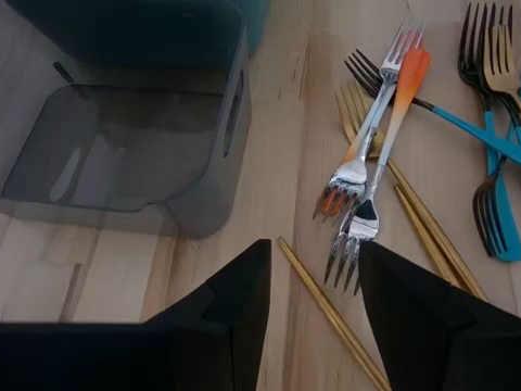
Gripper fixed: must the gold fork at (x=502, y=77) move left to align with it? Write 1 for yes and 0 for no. 1
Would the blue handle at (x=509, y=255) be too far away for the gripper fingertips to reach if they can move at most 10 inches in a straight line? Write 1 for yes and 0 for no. 0
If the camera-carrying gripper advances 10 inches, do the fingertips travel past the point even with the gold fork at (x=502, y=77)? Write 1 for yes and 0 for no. 1
